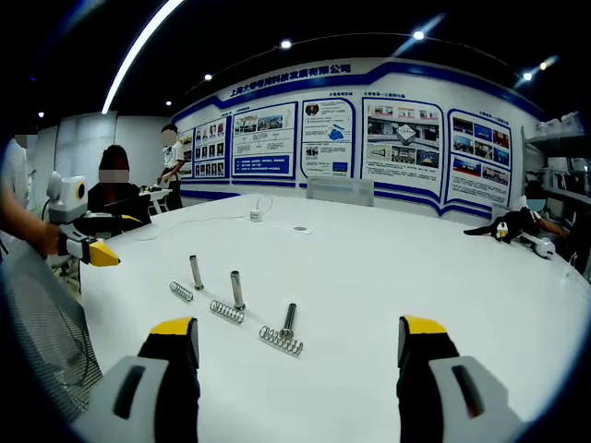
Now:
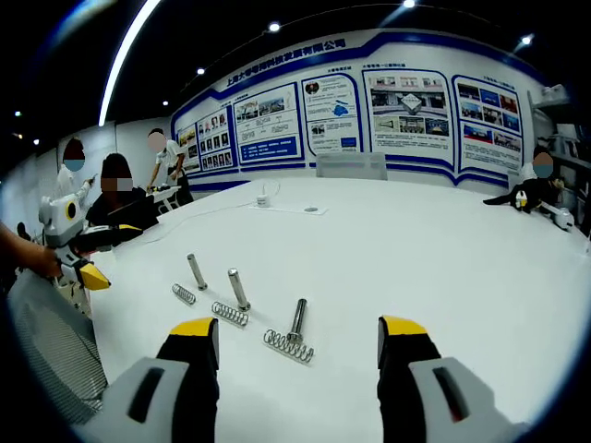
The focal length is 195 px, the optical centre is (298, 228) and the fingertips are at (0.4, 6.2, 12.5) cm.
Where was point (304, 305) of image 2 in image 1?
[294, 309]
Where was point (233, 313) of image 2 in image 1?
[230, 311]
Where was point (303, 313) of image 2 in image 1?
[293, 315]
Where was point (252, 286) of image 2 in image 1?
[247, 290]
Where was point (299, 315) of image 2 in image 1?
[290, 316]
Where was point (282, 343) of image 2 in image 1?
[275, 338]
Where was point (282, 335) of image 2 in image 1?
[275, 331]
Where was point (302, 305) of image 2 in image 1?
[292, 308]
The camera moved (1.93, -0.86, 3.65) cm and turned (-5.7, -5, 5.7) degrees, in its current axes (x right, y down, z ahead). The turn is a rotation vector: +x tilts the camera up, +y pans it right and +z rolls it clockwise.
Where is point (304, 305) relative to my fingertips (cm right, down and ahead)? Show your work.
Match in image 1: (294, 309)
Lens distortion: small
With the camera's turn undone = (294, 309) rotated by (5.7, 5, -5.7) degrees = (318, 287)
Parallax in y = 287 - 305 = -18 px
Pixels from centre = 287 - 228 = 59 px
Depth = (focal length * move down - pixels from centre * move ahead) / parallax = (195 * (-0.86) - 59 * 3.65) / (-18) = (-167.7 - 215.35) / (-18) = -383.05 / (-18) = 21.3 cm
Right of the camera: about 0.6 cm
Down from the camera: about 9.0 cm
Offset = (right, down, depth) - fingertips = (0.6, 9.0, 21.3) - (0.4, 6.2, 12.5) = (0.2, 2.8, 8.8) cm
Would closing now pinch that exact spot? no
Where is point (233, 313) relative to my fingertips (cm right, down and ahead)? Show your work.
Match in image 1: (230, 311)
Lens distortion: large, but it mostly cancels out here
With the camera's turn undone = (230, 311) rotated by (5.7, 5, -5.7) degrees = (258, 292)
Parallax in x = 258 - 233 = 25 px
Pixels from centre = 258 - 298 = -40 px
Depth = (focal length * move right - pixels from centre * move ahead) / parallax = (195 * 1.93 - (-40) * 3.65) / 25 = (376.35 - (-146)) / 25 = 522.35 / 25 = 20.9 cm
Right of the camera: about -7.9 cm
Down from the camera: about 10.2 cm
Offset = (right, down, depth) - fingertips = (-7.9, 10.2, 20.9) - (0.4, 6.2, 12.5) = (-8.3, 4.0, 8.4) cm
Would closing now pinch that exact spot? no
